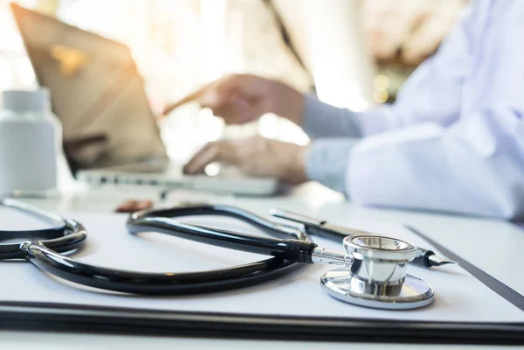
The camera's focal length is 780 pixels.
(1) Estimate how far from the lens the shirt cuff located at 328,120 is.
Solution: 860 mm.
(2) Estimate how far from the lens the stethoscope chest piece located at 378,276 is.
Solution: 382 mm.
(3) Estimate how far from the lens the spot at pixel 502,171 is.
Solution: 582 mm.
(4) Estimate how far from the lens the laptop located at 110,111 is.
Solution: 750 mm.
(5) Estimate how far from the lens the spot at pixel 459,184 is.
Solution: 589 mm.
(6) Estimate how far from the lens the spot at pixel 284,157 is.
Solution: 704 mm.
